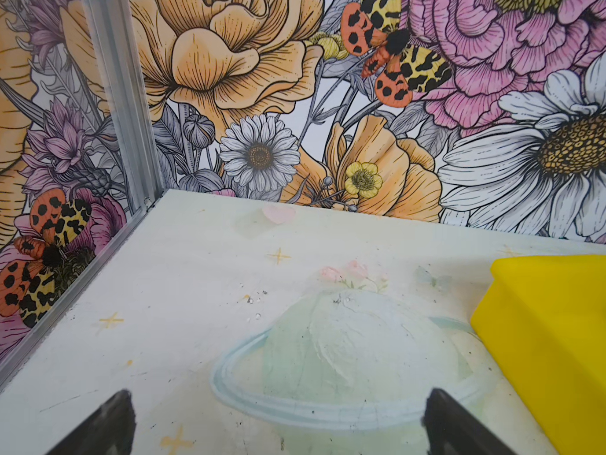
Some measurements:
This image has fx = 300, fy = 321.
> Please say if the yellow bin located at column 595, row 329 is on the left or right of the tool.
Right
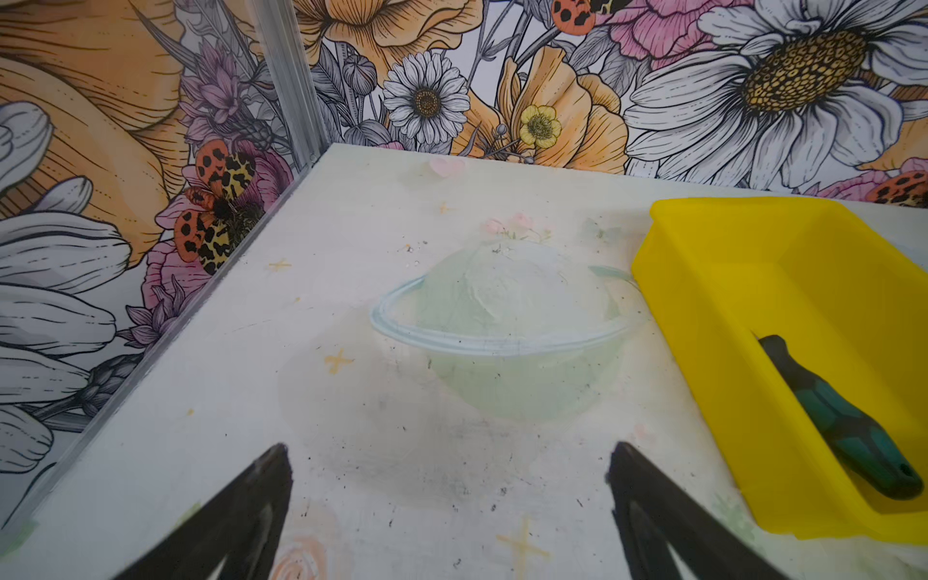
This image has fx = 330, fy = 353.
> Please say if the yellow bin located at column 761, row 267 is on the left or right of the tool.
Right
